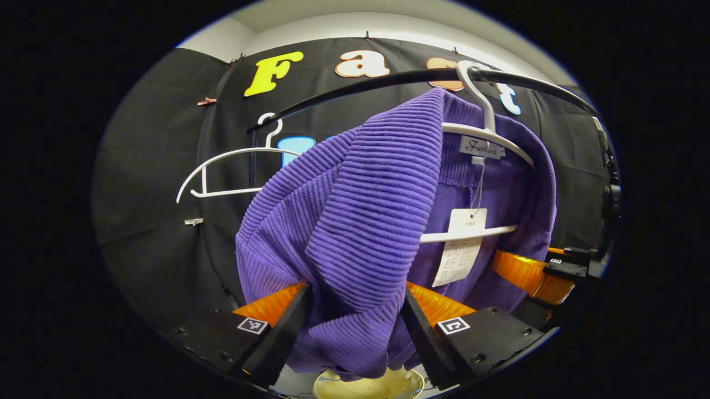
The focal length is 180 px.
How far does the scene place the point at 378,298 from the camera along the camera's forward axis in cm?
7.3

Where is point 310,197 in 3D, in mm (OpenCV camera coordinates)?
(-25, -4, 99)

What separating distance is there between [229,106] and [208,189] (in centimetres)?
51.0

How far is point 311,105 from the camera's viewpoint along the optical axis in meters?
0.232

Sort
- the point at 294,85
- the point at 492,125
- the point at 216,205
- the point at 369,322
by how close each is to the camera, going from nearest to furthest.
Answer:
the point at 369,322, the point at 492,125, the point at 294,85, the point at 216,205

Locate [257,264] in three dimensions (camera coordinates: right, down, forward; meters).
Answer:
(-0.067, 0.048, 0.102)

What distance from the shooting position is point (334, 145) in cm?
9.7

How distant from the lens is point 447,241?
136 millimetres

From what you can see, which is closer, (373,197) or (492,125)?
(373,197)

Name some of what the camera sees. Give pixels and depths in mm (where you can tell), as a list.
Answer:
- black rail (388,83): 151 mm
- white plastic hanger (488,130)
- pale yellow laundry hamper (369,385)
- purple ribbed jacket (366,210): 80 mm
- white paper tag (460,246): 142 mm

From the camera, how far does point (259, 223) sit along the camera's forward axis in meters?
0.105

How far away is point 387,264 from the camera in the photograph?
0.071 meters

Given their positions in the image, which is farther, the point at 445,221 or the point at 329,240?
the point at 445,221

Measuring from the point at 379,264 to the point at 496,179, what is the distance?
0.489ft

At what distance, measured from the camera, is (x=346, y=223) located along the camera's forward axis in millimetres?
83

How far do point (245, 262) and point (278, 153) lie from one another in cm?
67.2

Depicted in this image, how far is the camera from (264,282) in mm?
102

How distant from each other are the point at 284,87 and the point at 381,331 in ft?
3.007
